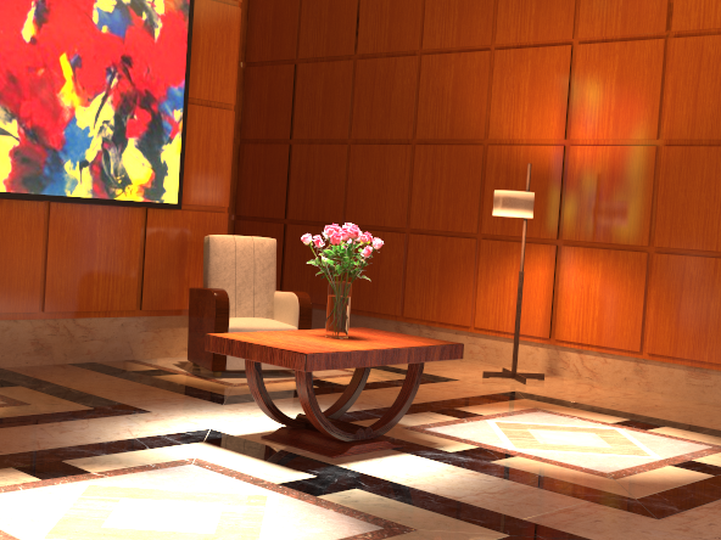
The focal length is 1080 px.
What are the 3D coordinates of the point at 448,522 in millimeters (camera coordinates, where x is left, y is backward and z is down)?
(-344, -4217, 985)

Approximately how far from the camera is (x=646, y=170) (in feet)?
26.7

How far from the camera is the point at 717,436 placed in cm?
649

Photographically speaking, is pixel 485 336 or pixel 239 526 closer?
pixel 239 526

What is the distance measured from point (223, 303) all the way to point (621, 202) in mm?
3161

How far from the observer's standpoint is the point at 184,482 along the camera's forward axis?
14.9 ft

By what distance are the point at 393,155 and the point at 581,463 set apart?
193 inches

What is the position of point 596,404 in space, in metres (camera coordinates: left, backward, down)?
(-1.60, -7.37, 0.92)

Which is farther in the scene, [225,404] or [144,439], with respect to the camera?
[225,404]

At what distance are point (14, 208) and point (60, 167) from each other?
42 cm

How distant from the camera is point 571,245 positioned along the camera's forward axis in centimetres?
859

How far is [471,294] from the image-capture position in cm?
923

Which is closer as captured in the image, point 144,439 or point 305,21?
point 144,439

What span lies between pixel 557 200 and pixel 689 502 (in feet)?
13.7

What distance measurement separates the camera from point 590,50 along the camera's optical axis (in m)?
8.47

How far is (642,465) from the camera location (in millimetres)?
5515

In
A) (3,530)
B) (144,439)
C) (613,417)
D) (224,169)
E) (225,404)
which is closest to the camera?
(3,530)

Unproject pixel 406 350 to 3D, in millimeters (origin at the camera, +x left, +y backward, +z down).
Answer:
(-227, -5359, 402)

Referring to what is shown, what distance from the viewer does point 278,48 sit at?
35.8ft

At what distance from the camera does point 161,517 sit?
401 centimetres

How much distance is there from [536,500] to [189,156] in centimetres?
443

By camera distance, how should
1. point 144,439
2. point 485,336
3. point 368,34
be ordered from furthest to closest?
point 368,34 → point 485,336 → point 144,439

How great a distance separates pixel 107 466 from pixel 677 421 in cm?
382
